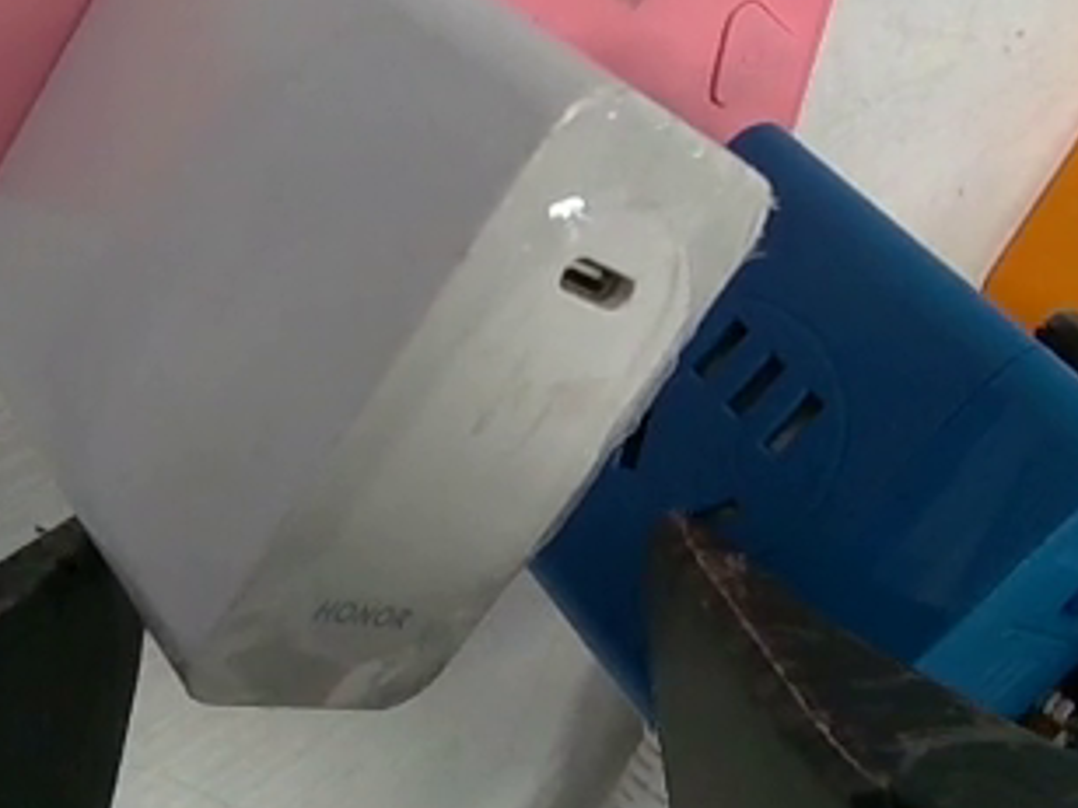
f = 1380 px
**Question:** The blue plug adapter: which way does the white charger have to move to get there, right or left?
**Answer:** right

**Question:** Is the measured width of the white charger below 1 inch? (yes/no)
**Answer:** no

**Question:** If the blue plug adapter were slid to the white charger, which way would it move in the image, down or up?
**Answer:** up

